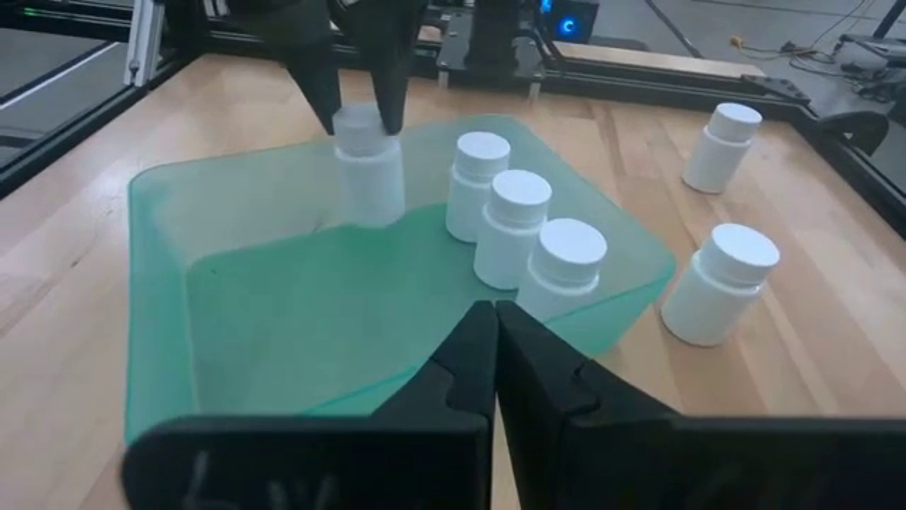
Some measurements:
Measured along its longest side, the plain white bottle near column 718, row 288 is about 7.6 centimeters.
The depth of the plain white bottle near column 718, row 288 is 25.8 centimeters.
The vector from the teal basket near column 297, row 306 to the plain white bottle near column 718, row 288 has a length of 24.5 centimeters.
